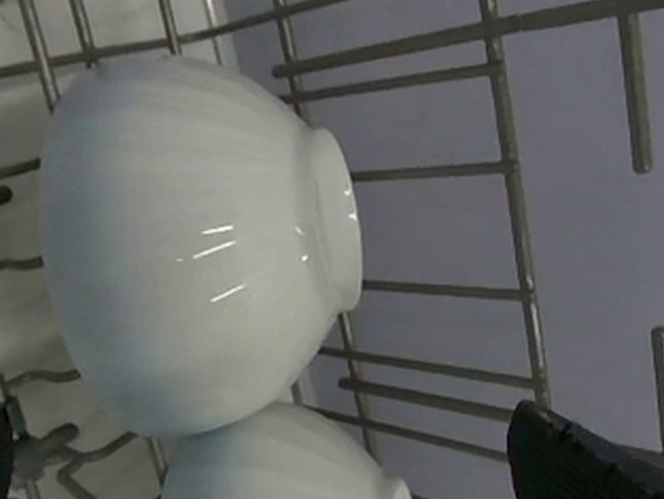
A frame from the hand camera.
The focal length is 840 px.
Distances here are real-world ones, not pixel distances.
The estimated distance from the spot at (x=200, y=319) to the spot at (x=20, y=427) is 110 millimeters.
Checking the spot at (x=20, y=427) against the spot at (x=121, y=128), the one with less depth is the spot at (x=121, y=128).
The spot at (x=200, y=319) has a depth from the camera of 214 millimeters.
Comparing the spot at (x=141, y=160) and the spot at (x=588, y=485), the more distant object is the spot at (x=141, y=160).
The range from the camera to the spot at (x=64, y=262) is 211 millimeters.
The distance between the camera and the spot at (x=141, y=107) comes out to 213 millimeters.
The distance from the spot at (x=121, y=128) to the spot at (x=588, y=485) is 145 millimeters.
